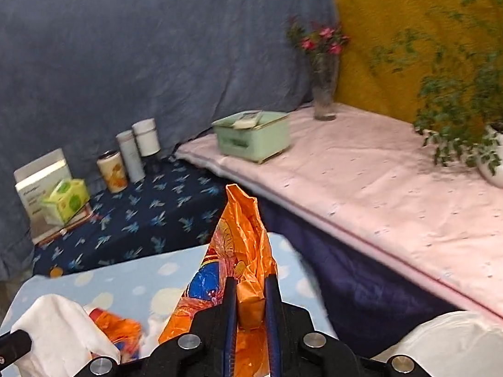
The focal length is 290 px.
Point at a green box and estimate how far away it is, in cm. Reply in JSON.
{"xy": [259, 143], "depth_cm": 74.1}
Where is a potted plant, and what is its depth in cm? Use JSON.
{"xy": [477, 97], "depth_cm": 50.5}
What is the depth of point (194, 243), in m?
0.876
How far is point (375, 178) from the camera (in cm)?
63.4
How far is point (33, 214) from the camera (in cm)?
79.0
